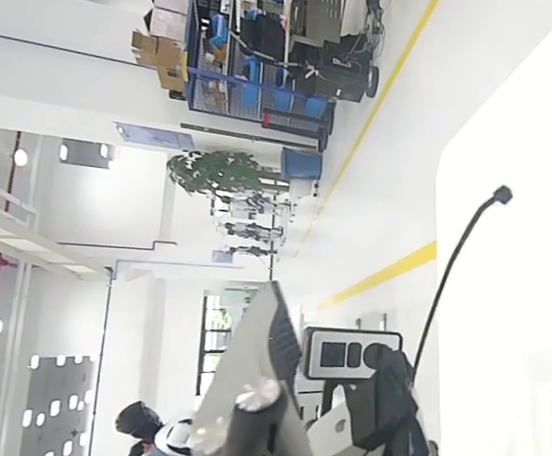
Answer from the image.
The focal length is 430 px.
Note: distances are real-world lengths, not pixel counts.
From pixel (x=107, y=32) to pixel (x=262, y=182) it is 6.7 ft.
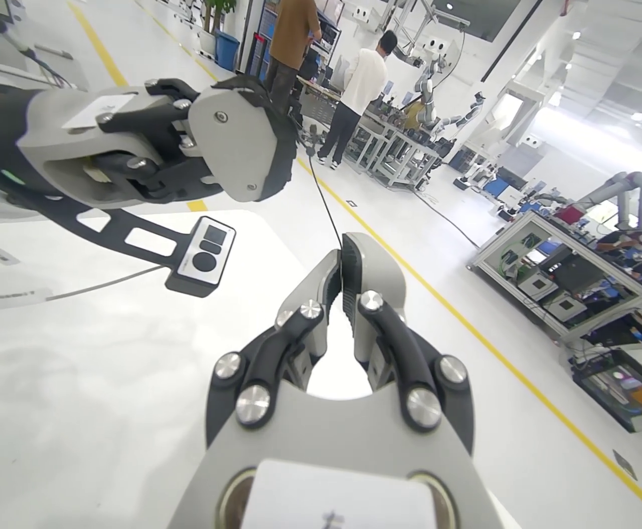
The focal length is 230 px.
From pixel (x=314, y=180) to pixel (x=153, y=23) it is 15.0 ft.
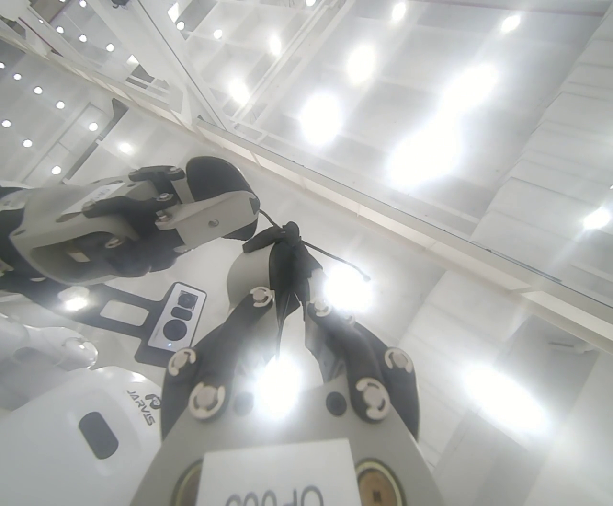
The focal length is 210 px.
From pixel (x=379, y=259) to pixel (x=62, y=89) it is 25.9 ft.
